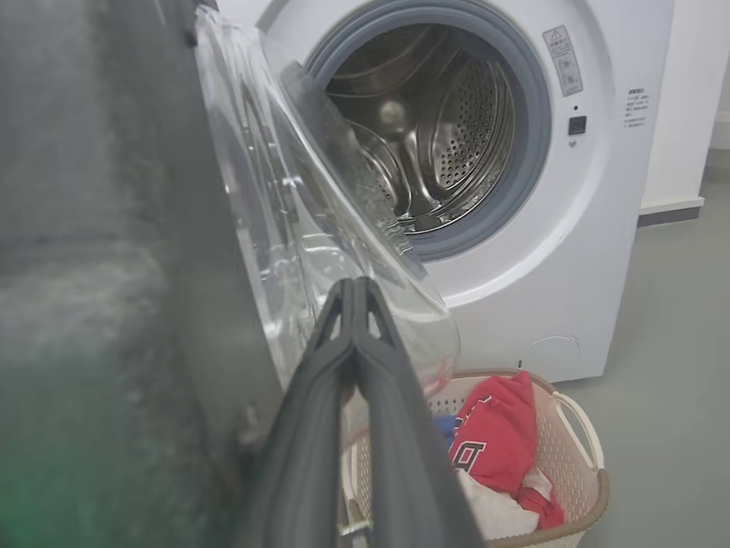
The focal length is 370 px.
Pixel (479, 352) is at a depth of 63.2 cm.
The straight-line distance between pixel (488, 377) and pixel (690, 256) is 85.8 cm.
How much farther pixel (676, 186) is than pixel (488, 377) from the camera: 53.6 cm.
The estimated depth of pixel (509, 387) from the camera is 54.2 cm.
